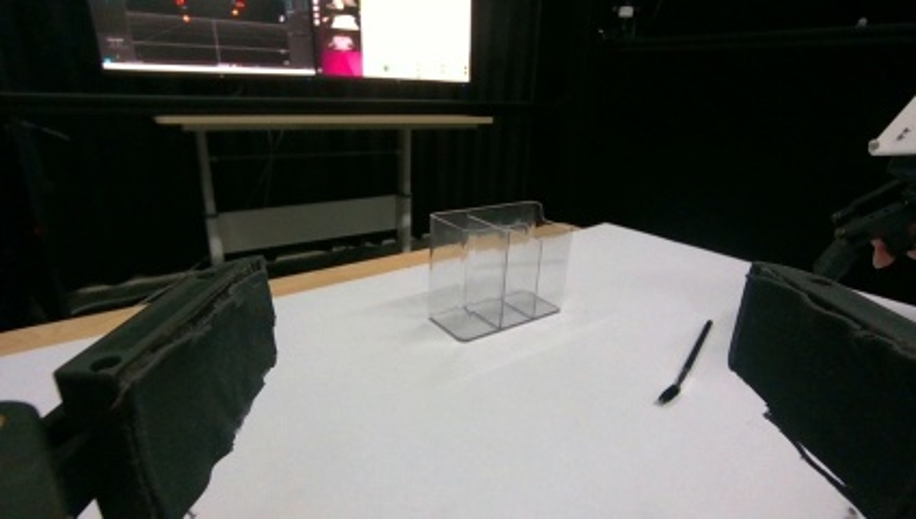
Q1. Tell me the width of the organizer in the real world.
A1. 131 millimetres.

